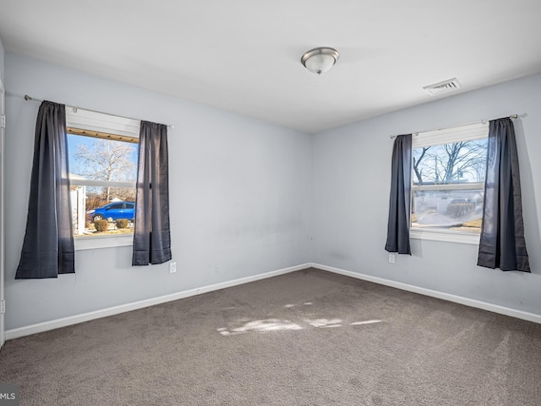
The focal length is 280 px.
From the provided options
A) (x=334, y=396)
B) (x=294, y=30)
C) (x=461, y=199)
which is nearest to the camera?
(x=334, y=396)

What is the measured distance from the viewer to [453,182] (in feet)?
12.2

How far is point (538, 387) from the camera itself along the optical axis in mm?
2007

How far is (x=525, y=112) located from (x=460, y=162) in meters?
0.77

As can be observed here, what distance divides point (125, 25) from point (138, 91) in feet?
3.85

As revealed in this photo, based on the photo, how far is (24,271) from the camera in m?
2.41

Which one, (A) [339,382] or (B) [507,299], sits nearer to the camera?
(A) [339,382]

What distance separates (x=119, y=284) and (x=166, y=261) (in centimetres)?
56

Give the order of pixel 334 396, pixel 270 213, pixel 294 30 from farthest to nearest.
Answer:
pixel 270 213, pixel 294 30, pixel 334 396

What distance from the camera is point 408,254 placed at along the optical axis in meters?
4.00

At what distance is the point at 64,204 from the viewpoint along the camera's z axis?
2620mm

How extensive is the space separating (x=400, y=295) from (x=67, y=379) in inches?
145

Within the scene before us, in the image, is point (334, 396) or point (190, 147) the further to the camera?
point (190, 147)

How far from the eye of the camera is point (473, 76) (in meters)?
3.06

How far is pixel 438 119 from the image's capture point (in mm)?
3747

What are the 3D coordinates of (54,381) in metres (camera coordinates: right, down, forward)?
(-1.48, 1.23, 1.87)

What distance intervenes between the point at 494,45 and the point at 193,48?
2.56m

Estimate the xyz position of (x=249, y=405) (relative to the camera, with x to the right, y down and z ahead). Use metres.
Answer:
(-0.13, 1.24, 1.73)

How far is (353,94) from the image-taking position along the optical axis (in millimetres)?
3530

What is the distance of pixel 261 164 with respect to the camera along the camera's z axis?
4.57 m

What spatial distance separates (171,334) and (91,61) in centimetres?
269

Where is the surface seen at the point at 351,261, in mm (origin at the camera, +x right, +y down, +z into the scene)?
(1324, 974, 4740)

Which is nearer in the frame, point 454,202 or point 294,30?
point 294,30
